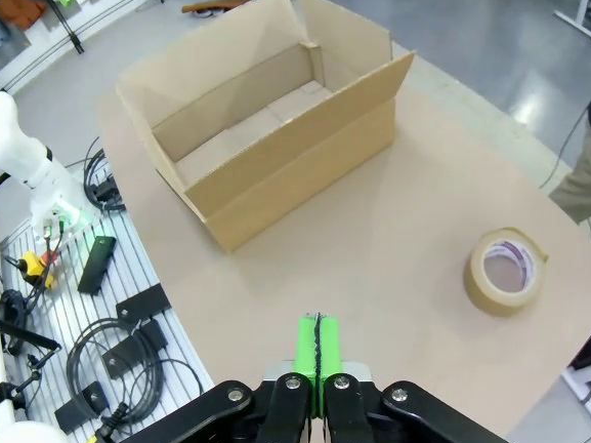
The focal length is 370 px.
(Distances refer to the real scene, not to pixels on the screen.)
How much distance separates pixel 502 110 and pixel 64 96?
3340mm

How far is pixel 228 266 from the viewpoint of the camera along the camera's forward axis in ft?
1.891

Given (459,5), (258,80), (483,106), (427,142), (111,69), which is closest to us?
(427,142)

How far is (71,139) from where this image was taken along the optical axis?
7.577ft

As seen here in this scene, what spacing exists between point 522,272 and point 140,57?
121.56 inches

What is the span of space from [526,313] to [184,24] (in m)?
3.294

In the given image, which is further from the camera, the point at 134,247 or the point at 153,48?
the point at 153,48

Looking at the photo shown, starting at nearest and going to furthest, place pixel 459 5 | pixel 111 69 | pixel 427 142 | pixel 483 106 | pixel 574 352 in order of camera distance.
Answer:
pixel 574 352, pixel 427 142, pixel 483 106, pixel 459 5, pixel 111 69

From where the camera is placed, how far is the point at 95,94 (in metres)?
2.551

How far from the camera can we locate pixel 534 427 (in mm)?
1037

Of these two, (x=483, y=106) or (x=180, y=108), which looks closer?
(x=180, y=108)

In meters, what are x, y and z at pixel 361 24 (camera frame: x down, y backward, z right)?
(-0.298, -0.501, 0.098)

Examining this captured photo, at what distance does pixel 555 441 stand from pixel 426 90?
6.094 ft

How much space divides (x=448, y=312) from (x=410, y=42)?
7.333 feet

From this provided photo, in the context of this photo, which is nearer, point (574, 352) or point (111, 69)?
point (574, 352)

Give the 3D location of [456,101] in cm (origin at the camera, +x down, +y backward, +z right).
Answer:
(-67.5, -186.3, 88.9)

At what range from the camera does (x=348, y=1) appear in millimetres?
2614

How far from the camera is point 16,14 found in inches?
96.77

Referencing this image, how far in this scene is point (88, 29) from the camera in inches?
126.66

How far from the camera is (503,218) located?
1.724ft

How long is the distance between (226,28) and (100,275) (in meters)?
0.604

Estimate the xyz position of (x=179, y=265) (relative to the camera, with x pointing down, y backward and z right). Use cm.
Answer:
(7.1, -59.4, -19.2)

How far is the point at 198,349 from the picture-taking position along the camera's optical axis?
1.682 ft
